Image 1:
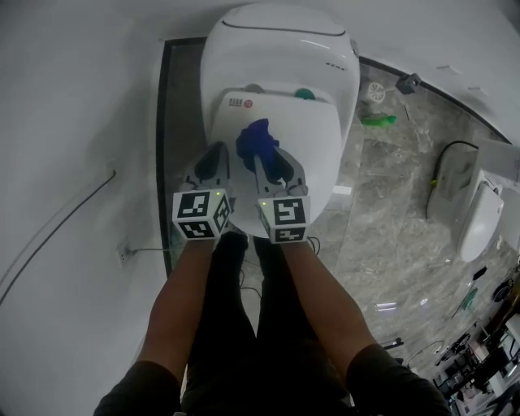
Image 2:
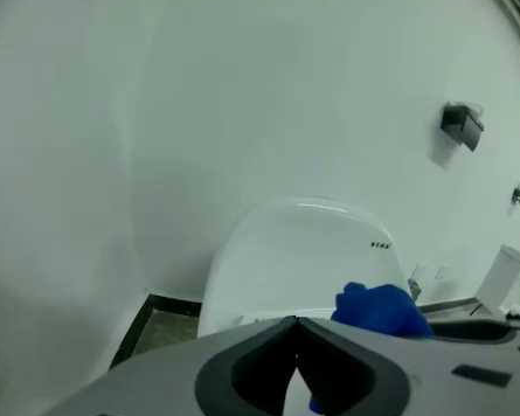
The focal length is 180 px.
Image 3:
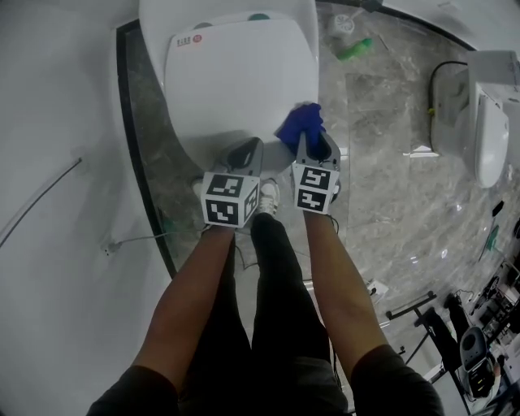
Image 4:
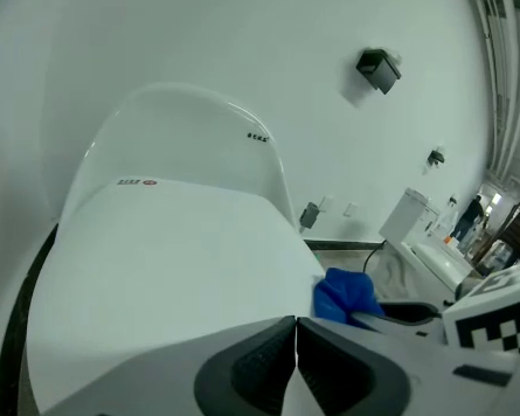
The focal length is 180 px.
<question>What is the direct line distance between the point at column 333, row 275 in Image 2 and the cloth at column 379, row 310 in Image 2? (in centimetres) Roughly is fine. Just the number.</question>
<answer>21</answer>
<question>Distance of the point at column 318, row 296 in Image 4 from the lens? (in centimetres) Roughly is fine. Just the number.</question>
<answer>19</answer>
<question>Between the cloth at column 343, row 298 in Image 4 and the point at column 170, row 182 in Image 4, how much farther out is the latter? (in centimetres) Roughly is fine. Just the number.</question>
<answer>14</answer>
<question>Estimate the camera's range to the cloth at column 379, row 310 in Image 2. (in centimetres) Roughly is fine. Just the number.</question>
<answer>9</answer>
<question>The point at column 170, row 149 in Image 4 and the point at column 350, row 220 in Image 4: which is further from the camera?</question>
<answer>point at column 350, row 220 in Image 4</answer>
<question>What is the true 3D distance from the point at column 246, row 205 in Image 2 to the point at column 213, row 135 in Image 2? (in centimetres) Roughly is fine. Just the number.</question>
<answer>23</answer>
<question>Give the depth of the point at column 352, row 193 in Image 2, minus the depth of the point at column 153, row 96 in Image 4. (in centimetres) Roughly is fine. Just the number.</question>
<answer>26</answer>
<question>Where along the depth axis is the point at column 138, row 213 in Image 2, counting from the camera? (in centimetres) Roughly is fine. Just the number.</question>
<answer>57</answer>
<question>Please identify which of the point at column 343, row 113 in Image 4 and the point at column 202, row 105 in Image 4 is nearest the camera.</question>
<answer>point at column 202, row 105 in Image 4</answer>
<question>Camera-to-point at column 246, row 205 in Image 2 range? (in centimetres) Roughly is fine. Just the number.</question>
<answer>56</answer>
